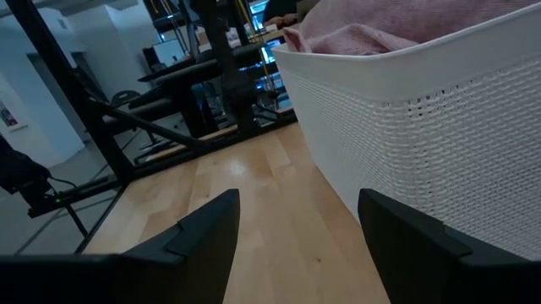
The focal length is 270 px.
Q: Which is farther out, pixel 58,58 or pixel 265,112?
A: Pixel 265,112
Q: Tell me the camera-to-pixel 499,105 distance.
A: Approximately 6.5 inches
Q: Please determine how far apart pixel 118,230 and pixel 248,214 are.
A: Approximately 11.3 inches
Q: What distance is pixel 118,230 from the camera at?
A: Approximately 21.1 inches
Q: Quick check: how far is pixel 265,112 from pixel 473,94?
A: Approximately 27.1 inches
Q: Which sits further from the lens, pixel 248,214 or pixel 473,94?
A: Pixel 248,214
